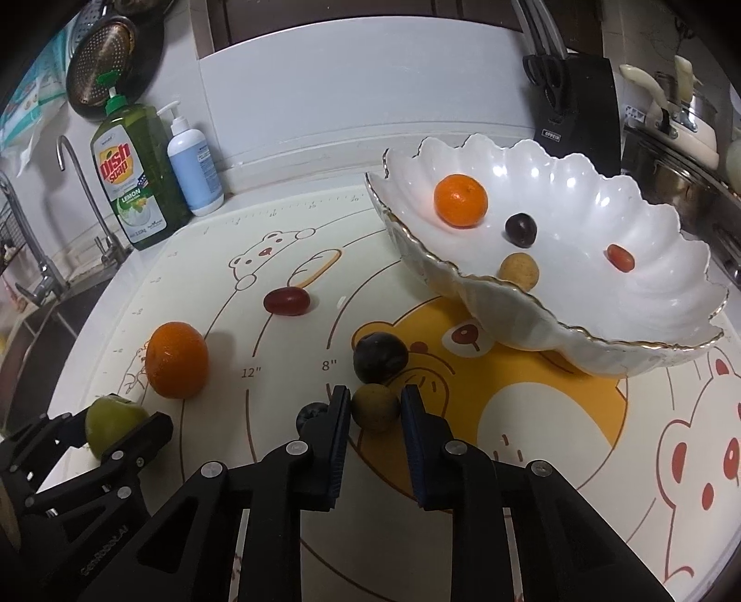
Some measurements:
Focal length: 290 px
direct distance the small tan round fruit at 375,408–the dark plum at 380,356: 2.9 cm
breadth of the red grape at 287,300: 2.0 cm
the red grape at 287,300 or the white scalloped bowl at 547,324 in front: the white scalloped bowl
